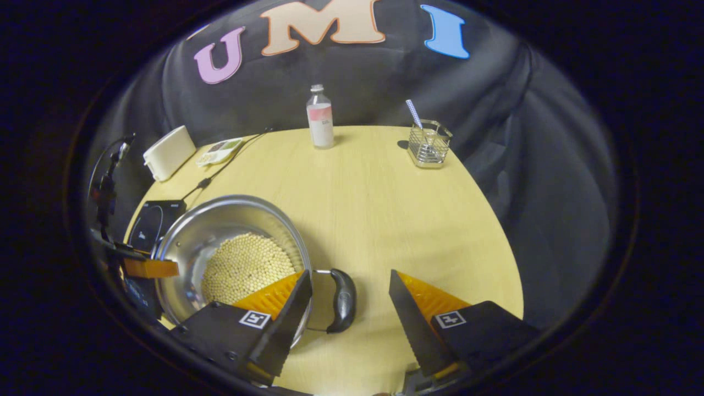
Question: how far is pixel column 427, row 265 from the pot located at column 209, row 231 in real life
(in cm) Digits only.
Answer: 36

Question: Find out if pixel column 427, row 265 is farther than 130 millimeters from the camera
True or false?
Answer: True

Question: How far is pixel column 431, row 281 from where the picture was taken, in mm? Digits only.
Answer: 208

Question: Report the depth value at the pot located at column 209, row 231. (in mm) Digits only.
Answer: 228

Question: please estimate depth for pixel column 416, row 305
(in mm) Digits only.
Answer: 85

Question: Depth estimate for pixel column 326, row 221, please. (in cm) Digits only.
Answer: 29

